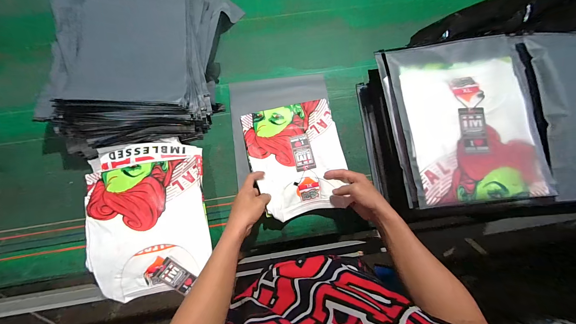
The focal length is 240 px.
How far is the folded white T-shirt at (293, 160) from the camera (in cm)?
58.6
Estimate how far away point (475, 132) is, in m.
0.453
